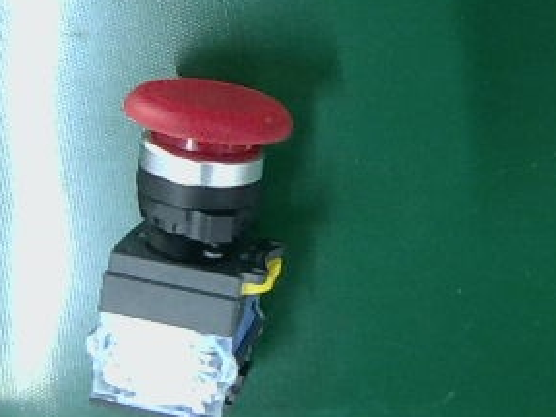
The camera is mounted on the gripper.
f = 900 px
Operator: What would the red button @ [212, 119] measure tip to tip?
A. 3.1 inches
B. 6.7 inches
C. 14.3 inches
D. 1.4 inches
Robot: D
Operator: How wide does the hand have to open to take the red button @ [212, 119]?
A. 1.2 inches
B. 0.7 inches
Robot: B
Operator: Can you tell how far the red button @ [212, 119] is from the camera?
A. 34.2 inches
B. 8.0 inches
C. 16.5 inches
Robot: B
